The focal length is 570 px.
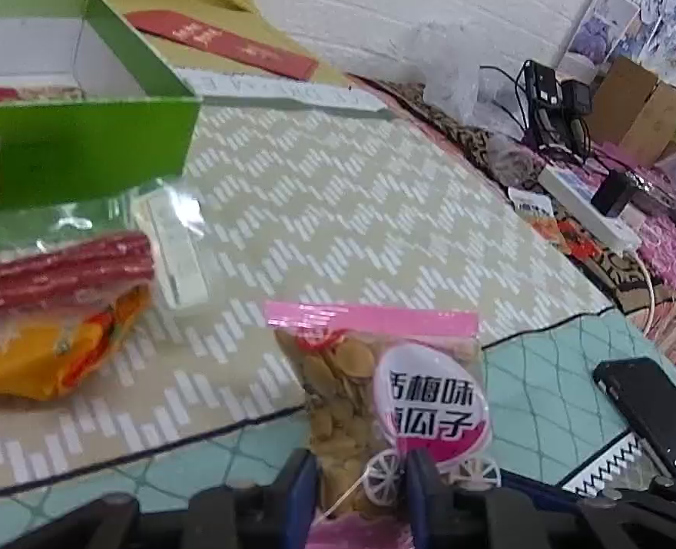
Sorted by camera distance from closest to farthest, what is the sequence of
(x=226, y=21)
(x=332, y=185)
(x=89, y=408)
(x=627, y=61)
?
1. (x=89, y=408)
2. (x=332, y=185)
3. (x=226, y=21)
4. (x=627, y=61)

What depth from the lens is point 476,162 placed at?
801 mm

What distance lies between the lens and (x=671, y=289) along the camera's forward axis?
77.3 centimetres

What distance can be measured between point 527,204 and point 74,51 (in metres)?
0.57

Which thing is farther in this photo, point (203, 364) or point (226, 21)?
point (226, 21)

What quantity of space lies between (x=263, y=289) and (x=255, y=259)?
23mm

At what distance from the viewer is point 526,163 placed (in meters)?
0.85

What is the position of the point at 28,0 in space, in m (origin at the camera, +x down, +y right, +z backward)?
(-0.192, -0.215, -0.320)

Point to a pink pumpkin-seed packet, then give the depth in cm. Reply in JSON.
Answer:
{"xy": [392, 403], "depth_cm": 15.8}

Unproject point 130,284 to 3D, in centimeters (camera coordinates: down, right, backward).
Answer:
(0.3, -7.4, -19.4)

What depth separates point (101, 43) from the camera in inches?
13.06

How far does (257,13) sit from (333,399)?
0.78 metres

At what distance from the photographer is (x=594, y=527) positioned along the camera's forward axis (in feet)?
0.26

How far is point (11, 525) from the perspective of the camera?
0.14 m

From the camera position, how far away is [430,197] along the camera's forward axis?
1.374 feet

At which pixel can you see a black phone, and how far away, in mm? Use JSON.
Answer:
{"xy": [661, 418], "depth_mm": 295}

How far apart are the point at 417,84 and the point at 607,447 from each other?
90.6cm

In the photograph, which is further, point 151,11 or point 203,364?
point 151,11

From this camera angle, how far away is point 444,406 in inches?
6.27
